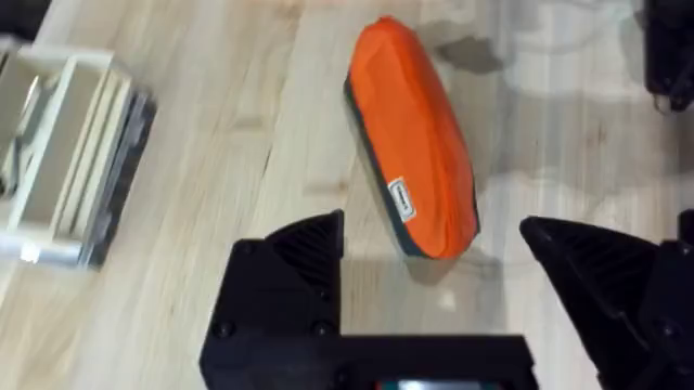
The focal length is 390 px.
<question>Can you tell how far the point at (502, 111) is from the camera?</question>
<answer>42.2 centimeters</answer>
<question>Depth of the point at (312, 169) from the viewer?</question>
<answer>41.4 centimeters</answer>
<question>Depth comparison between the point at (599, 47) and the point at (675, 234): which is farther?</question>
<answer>The point at (599, 47)</answer>
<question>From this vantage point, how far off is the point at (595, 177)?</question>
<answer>39.8 centimeters</answer>
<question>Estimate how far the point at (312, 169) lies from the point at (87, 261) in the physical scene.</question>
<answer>23.6 centimeters</answer>
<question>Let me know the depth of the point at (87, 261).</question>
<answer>38.1 centimeters</answer>
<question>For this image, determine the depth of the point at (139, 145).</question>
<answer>42.3 centimeters</answer>
